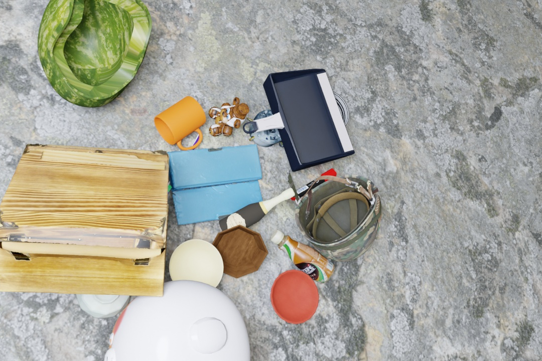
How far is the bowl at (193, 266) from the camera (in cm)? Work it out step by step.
Edge pixels: (169, 263), (223, 263)
Physical size ≈ 11.9 cm
Size in the image = 223 − 169 = 54 px
Focal length ≈ 460 px
Distance from the camera = focal length × physical size / size in the image = 460 × 11.9 / 54 = 101.4 cm
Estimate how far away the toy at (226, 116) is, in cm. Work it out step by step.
Edge pixels: (208, 111), (249, 111)
Physical size ≈ 9.7 cm
Size in the image = 249 − 208 = 41 px
Distance from the camera = focal length × physical size / size in the image = 460 × 9.7 / 41 = 108.8 cm
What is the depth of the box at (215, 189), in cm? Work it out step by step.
Edge pixels: (170, 183), (262, 175)
Physical size ≈ 21.9 cm
Size in the image = √((262 − 170)² + (183 − 175)²) = 92 px
Distance from the camera = focal length × physical size / size in the image = 460 × 21.9 / 92 = 109.5 cm
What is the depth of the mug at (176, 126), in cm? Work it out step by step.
Edge pixels: (163, 138), (204, 111)
Physical size ≈ 11.6 cm
Size in the image = √((204 − 163)² + (138 − 111)²) = 49 px
Distance from the camera = focal length × physical size / size in the image = 460 × 11.6 / 49 = 108.9 cm
